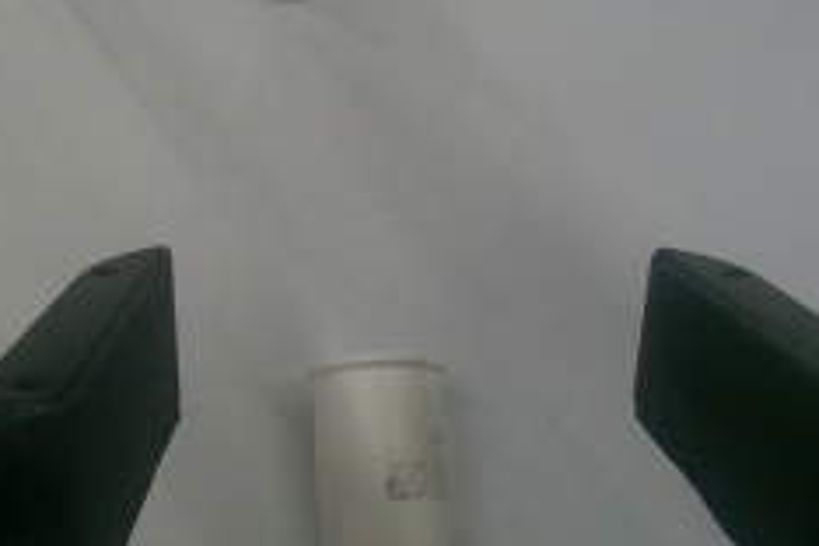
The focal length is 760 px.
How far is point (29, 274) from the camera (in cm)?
16.3
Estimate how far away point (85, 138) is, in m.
0.175
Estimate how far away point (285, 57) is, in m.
0.186
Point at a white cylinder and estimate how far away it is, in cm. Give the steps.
Position in the image: (376, 397)
Endpoints: (323, 519), (445, 510)
Size in pixels = sqrt((445 - 323)^2 + (519 - 510)^2) = 122 px
Actual size ≈ 2.1 cm
Depth = focal length * actual size / size in pixels = 760 * 2.1 / 122 = 13.1 cm
